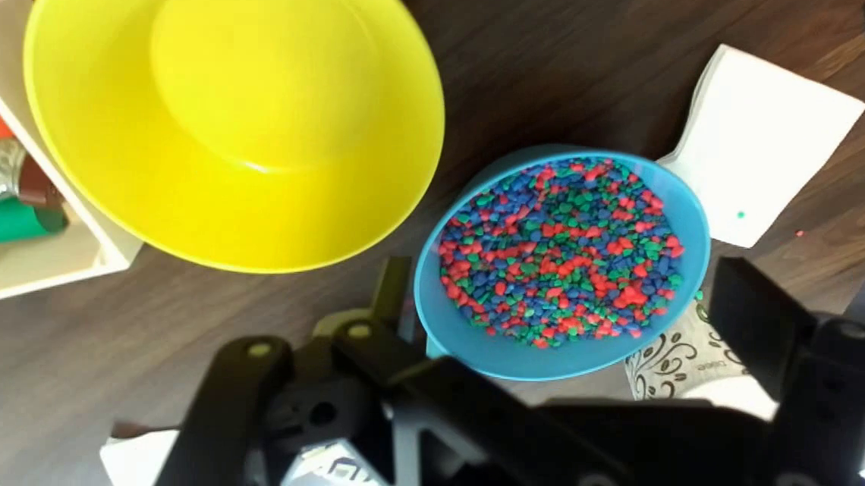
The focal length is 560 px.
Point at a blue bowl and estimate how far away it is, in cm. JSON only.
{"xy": [533, 361], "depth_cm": 37.9}
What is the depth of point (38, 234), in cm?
31.7
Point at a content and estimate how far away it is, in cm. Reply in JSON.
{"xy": [558, 252], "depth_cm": 35.9}
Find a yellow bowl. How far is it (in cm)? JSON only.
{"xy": [270, 224], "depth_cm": 31.2}
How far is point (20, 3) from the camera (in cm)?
26.1
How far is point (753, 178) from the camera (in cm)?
37.4
